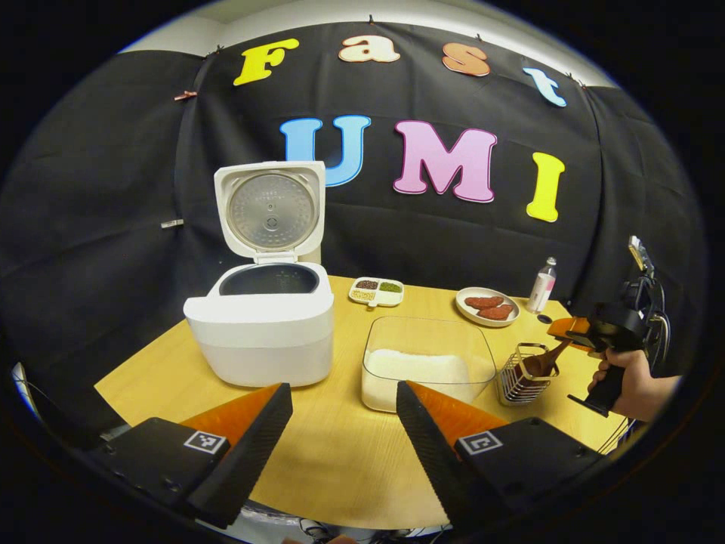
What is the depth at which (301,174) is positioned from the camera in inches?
17.58

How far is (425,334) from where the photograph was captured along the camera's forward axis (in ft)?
1.448

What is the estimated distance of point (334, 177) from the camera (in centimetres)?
77.1

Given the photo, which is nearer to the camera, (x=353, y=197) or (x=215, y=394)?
(x=215, y=394)

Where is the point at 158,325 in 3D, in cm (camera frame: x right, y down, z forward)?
(-85.1, 25.1, 72.3)

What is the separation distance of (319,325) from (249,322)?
91 mm

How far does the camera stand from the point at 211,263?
0.900 metres

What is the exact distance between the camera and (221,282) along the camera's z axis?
43.4 cm

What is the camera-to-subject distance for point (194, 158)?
0.712 meters

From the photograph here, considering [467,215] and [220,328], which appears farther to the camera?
[467,215]

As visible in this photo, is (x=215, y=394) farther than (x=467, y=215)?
No

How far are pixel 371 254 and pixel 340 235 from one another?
135mm

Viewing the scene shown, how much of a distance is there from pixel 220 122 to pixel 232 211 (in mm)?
630

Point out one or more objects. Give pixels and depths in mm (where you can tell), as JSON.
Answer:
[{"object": "wooden counter", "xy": [325, 461]}, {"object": "small bottle", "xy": [542, 285], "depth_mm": 578}, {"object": "plate", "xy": [487, 306], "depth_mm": 636}, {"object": "white rice cooker", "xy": [260, 332], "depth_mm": 283}, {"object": "wire chopstick holder", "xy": [527, 375]}]

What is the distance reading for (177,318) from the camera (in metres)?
0.823

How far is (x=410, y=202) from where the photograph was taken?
0.766 metres

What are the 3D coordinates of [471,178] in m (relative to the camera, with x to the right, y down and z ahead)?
(0.366, -0.348, 0.688)

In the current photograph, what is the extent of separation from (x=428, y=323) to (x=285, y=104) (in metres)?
0.935
